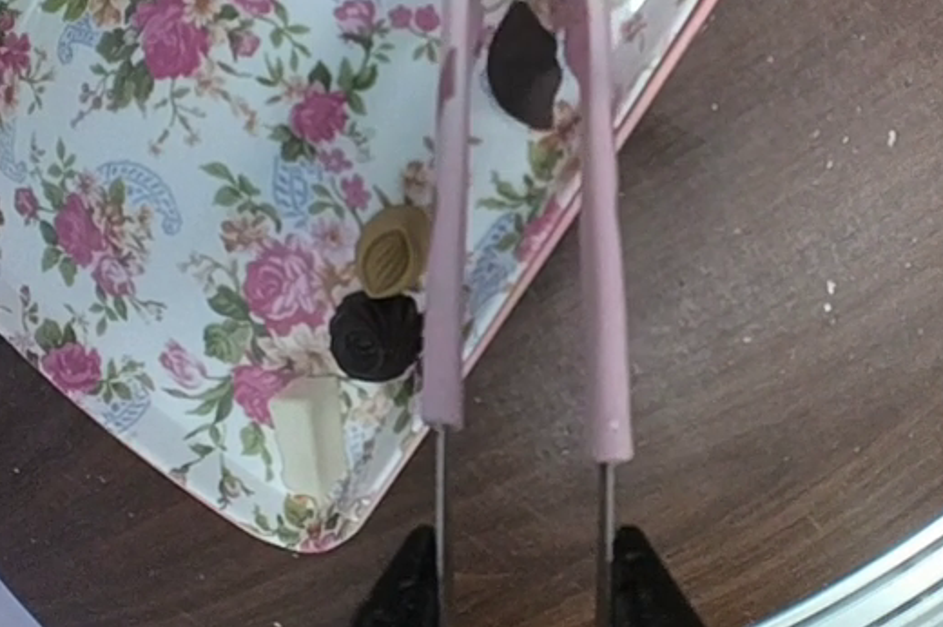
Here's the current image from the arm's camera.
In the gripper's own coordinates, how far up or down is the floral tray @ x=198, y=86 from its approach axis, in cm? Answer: The gripper should go 6.1 cm up.
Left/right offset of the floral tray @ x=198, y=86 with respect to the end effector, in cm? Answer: About 10.0 cm to the left, I think.
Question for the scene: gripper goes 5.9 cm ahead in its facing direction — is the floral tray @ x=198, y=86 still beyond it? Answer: yes
